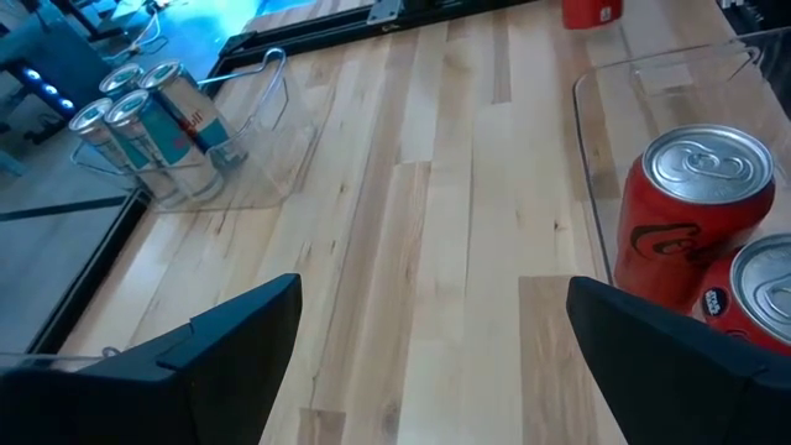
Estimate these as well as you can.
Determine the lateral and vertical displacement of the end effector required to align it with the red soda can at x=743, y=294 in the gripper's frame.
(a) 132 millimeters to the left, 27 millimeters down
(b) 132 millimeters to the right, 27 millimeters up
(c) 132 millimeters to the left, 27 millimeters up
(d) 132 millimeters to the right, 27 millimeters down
(d) 132 millimeters to the right, 27 millimeters down
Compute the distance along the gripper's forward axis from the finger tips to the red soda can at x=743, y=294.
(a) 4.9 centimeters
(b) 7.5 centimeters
(a) 4.9 centimeters
